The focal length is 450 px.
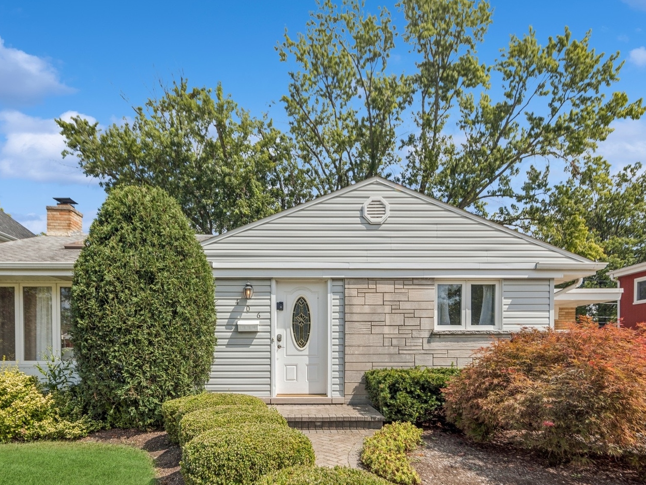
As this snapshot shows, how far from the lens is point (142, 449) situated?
6.03 m

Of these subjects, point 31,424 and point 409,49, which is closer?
point 31,424

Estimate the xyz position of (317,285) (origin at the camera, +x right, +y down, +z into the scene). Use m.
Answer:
(-0.12, 0.83, 8.61)

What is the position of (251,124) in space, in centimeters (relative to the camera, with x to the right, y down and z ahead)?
(-313, -513, 1974)

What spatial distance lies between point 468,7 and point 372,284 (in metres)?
15.4

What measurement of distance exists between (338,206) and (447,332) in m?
3.10

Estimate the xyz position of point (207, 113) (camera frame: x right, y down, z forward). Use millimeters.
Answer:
(-4873, -5412, 18899)

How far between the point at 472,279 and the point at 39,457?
7459 millimetres

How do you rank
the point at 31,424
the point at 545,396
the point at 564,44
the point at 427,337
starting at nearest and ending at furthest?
the point at 545,396 → the point at 31,424 → the point at 427,337 → the point at 564,44

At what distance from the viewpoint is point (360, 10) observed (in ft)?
62.7

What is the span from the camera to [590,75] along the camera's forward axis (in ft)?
59.1

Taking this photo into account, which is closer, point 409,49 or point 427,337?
point 427,337

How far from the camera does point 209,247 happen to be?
8339 mm

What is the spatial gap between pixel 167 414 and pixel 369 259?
174 inches

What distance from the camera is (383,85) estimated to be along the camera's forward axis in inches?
762

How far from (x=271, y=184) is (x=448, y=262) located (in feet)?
41.9

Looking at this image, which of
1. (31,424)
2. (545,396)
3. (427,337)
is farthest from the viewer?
(427,337)

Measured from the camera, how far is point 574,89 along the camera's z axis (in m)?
18.2

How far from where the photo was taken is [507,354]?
6167 mm

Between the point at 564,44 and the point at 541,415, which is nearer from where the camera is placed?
the point at 541,415

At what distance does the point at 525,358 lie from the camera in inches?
234

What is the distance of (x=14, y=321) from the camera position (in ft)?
28.3

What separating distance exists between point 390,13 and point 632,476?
60.5 ft
